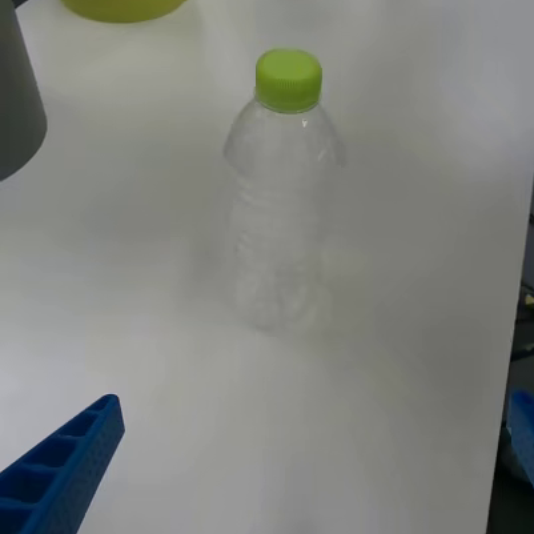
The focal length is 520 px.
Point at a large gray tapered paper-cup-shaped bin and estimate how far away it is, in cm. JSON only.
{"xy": [23, 121], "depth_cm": 44.5}
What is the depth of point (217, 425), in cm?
35.2
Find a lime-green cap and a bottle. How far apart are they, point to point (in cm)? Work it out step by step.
Lime-green cap: at (280, 80), depth ≈ 23.2 cm
Bottle: at (285, 157), depth ≈ 25.5 cm
Gap across the image ≈ 3.0 cm
Depth gap = 25.5 − 23.2 = 2.3 cm
Total distance = √(gap across the image² + depth gap²) = √(3.0² + 2.3²) = 3.8 cm
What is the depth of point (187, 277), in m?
0.41
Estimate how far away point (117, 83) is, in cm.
53.8
